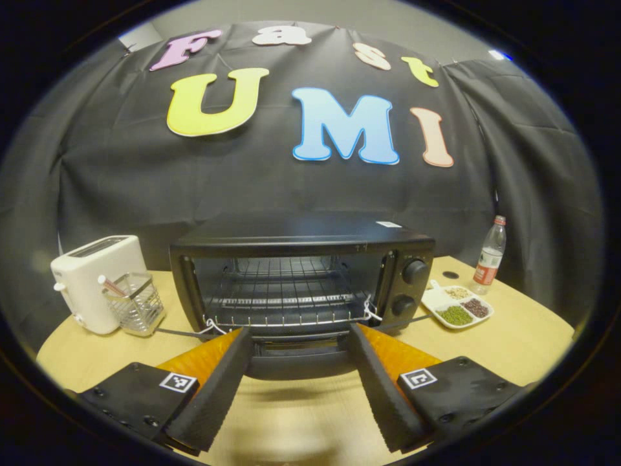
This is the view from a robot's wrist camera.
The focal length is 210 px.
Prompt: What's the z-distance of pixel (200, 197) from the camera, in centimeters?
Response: 54cm

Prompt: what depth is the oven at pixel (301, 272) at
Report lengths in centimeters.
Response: 50cm

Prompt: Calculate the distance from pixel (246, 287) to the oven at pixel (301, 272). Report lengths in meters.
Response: 0.14m

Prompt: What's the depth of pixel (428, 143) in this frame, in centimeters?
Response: 67cm

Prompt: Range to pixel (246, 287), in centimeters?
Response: 42cm

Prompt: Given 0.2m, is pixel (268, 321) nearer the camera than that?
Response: no

